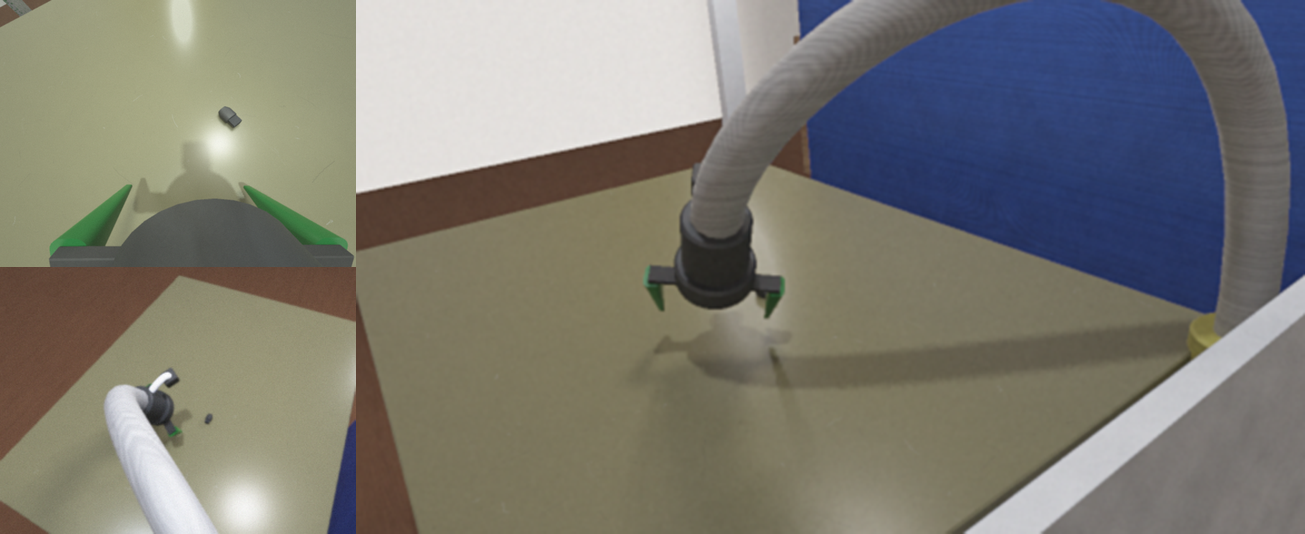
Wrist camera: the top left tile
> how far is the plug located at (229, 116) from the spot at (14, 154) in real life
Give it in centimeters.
Around 33.0 cm.
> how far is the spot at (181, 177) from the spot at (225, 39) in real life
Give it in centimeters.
Around 23.8 cm.
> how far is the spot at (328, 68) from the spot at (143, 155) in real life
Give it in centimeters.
Around 27.7 cm.
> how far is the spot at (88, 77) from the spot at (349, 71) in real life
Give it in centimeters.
Around 40.1 cm.
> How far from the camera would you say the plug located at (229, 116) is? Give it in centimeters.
I'd estimate 16.4 cm.
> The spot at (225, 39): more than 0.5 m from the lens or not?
no
